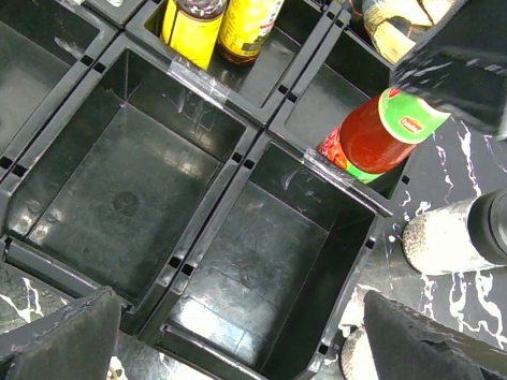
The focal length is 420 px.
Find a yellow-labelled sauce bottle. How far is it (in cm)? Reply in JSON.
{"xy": [197, 6], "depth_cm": 26.9}
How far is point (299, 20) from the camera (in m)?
0.404
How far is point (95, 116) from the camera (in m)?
0.314
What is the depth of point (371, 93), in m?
0.436
